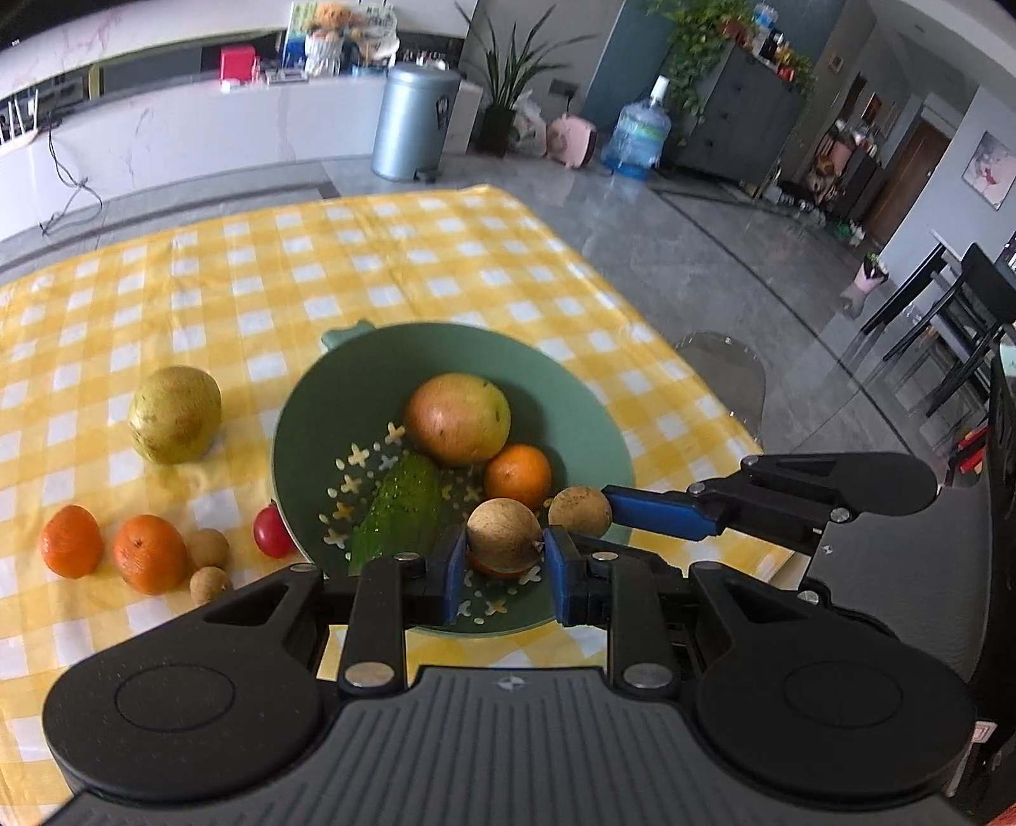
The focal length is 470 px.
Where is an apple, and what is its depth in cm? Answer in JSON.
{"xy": [458, 427], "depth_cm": 27.5}
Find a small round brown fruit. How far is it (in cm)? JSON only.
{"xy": [502, 537], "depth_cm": 14.5}
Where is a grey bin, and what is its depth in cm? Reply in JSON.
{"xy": [413, 121], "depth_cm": 127.5}
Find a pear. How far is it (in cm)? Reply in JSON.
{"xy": [175, 413], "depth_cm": 22.7}
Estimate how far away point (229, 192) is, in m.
1.16
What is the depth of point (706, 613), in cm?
8.1
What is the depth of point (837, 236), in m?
3.48
